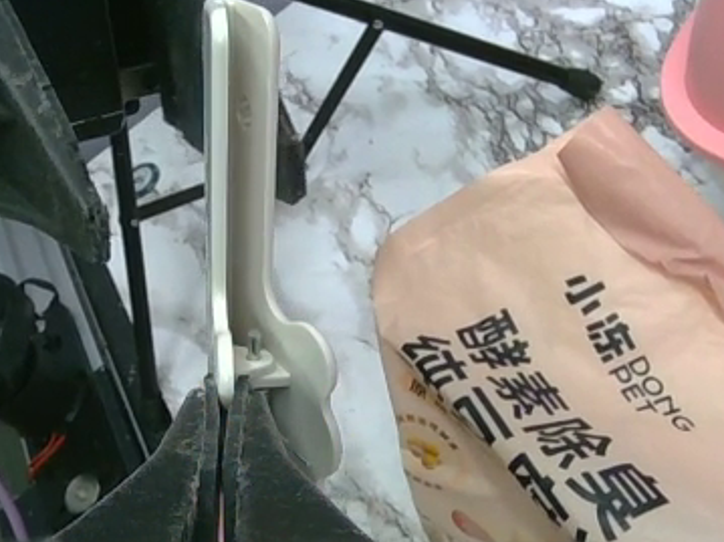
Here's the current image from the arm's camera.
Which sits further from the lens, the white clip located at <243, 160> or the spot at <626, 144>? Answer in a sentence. The spot at <626, 144> is farther.
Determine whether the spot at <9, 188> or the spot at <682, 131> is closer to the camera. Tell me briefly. Looks like the spot at <9, 188>.
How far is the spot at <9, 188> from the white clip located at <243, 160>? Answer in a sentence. I get 7.1 centimeters.
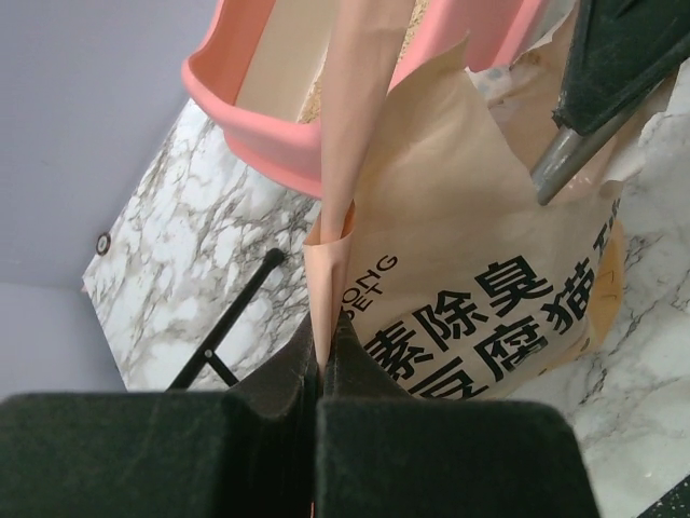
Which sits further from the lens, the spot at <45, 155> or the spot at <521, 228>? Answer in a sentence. The spot at <45, 155> is farther.
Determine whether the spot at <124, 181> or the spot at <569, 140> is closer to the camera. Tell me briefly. Looks like the spot at <569, 140>.
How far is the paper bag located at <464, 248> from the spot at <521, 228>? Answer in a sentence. I get 2.4 centimeters.
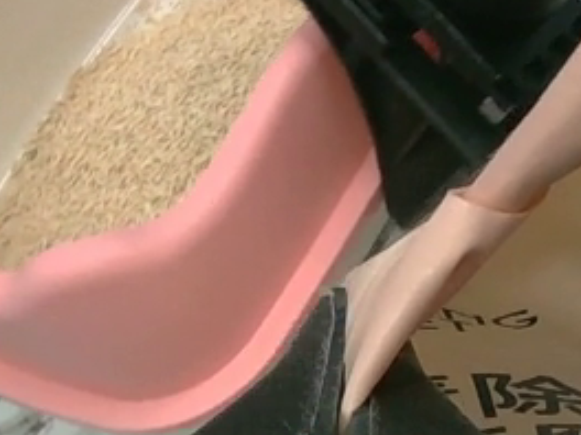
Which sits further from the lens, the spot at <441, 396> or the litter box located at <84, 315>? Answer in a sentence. The litter box located at <84, 315> is farther.
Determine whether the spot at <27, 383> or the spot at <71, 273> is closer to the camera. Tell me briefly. Looks like the spot at <71, 273>.
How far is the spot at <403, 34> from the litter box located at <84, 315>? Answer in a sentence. I get 14.8 centimeters.
